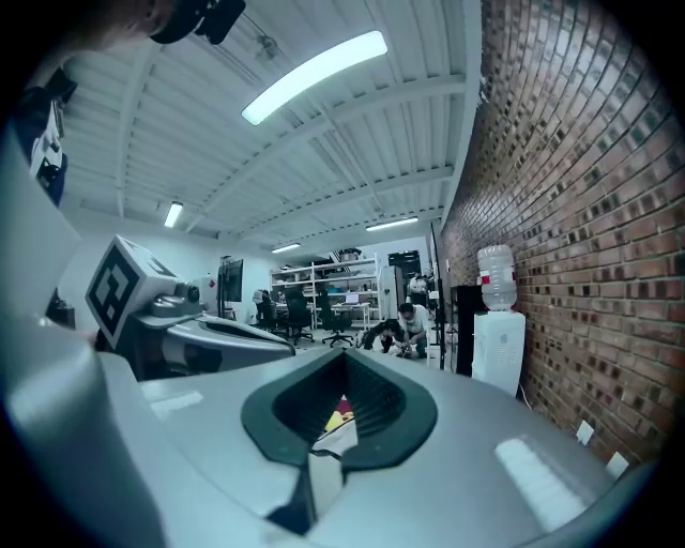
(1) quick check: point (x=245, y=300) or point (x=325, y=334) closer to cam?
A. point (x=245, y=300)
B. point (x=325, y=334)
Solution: B. point (x=325, y=334)
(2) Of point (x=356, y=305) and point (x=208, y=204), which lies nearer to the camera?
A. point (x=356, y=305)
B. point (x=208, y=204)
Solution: B. point (x=208, y=204)
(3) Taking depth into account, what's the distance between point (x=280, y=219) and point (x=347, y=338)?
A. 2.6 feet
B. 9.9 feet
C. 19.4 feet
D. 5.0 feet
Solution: B. 9.9 feet
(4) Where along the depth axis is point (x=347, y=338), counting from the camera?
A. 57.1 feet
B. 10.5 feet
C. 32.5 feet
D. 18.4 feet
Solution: B. 10.5 feet
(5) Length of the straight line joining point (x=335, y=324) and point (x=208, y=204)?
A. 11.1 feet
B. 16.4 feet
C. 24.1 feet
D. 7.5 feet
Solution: A. 11.1 feet
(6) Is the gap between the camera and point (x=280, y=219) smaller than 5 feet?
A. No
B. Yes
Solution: A. No
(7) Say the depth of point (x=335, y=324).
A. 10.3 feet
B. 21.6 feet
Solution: A. 10.3 feet
